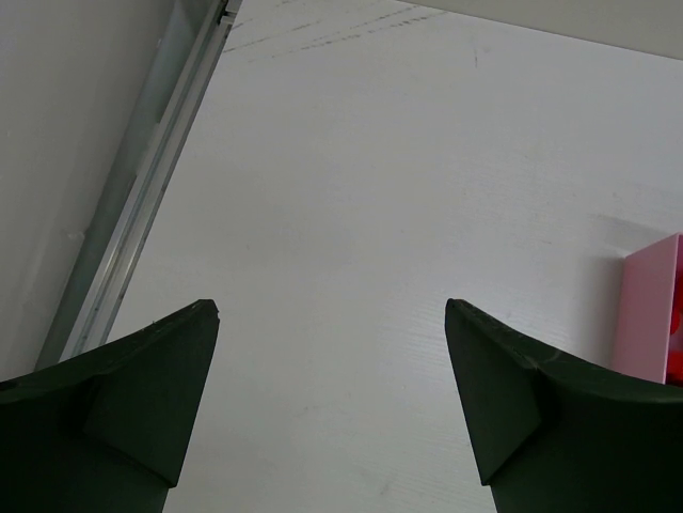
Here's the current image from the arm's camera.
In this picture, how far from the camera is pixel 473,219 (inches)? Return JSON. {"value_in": 17.0}
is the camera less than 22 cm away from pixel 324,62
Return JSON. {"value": false}
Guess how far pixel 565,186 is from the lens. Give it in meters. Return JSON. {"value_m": 0.446}
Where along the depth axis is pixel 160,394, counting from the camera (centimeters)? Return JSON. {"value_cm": 10.5}
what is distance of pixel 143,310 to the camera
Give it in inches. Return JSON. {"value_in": 15.7}
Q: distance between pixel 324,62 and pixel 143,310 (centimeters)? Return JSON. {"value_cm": 33.8}
